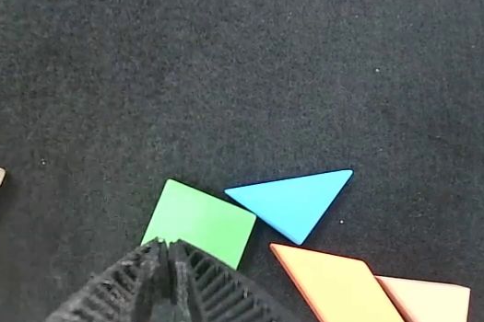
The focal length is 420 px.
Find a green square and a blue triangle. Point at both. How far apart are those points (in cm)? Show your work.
Green square: at (189, 215), depth ≈ 15.1 cm
Blue triangle: at (291, 204), depth ≈ 15.6 cm
Offset across the image ≈ 3.8 cm
Depth offset = 15.6 - 15.1 = 0.5 cm
Straight-line distance = sqrt(offset across the image^2 + depth offset^2) = sqrt(3.8^2 + 0.5^2) = 3.8 cm
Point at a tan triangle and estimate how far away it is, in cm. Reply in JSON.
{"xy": [434, 307], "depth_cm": 16.3}
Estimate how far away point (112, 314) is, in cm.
9.4
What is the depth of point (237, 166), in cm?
17.0
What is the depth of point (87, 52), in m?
0.171
